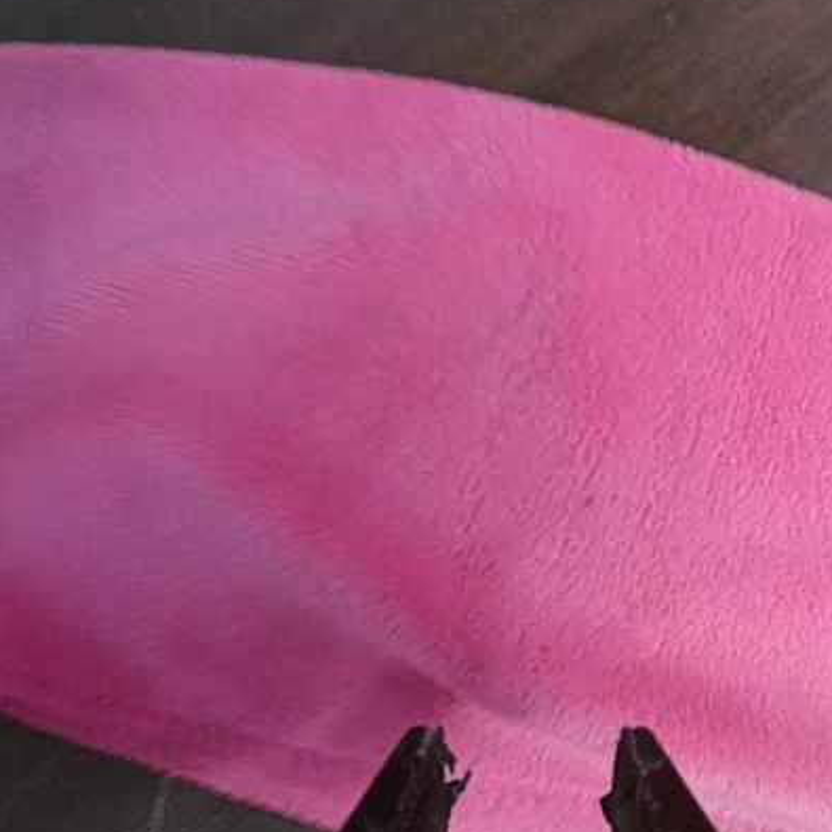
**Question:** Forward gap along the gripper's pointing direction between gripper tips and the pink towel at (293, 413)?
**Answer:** Approx. 5.8 centimetres.

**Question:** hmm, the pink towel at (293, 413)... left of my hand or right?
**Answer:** My answer: left.

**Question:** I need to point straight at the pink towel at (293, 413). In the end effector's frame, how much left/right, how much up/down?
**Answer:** Move the gripper 4.6 centimetres to the left and 2.7 centimetres up.

